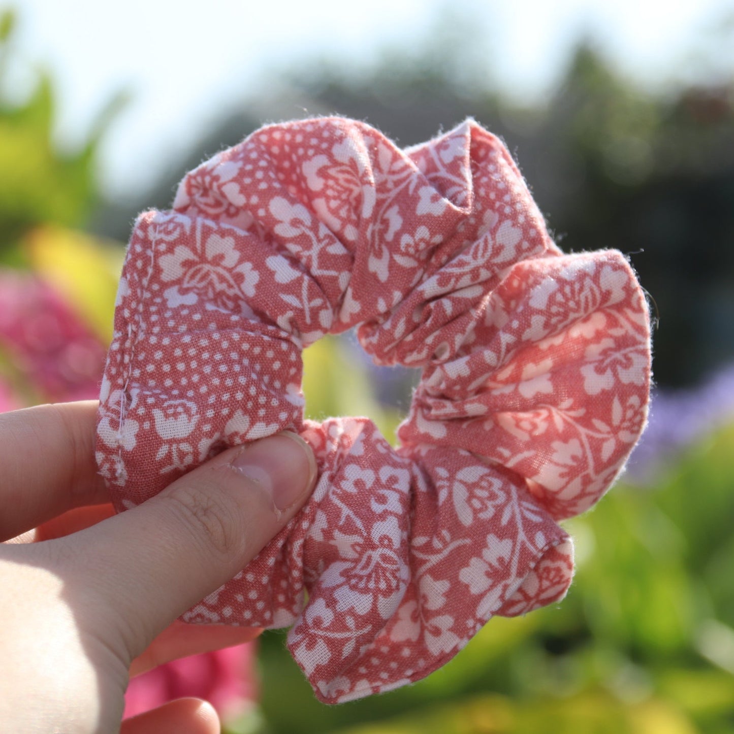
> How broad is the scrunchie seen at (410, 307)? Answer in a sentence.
The scrunchie seen at (410, 307) is approximately 4.1 in in width.
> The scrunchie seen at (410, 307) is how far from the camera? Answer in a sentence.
The scene depth at the scrunchie seen at (410, 307) is 8.9 in.
